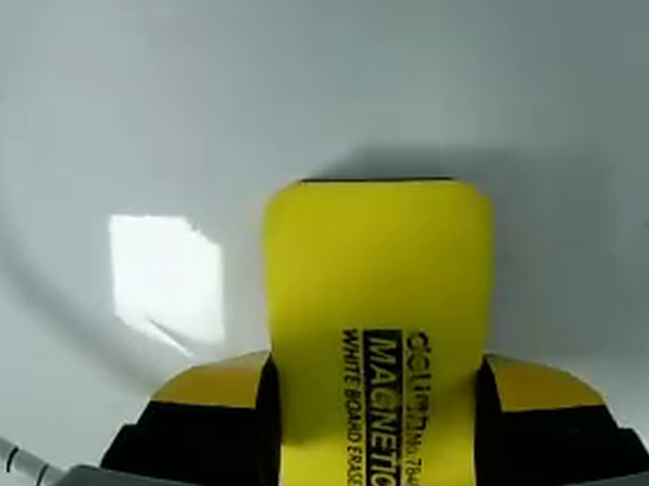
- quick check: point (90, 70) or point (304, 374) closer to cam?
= point (304, 374)
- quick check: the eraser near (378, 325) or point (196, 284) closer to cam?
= eraser near (378, 325)
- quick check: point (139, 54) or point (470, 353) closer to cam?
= point (470, 353)
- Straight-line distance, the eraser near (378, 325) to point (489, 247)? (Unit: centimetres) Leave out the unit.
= 2.8
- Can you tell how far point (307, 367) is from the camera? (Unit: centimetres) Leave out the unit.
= 10.1
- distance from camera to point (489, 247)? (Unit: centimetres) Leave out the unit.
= 9.5
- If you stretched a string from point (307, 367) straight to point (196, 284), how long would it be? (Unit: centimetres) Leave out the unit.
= 5.0
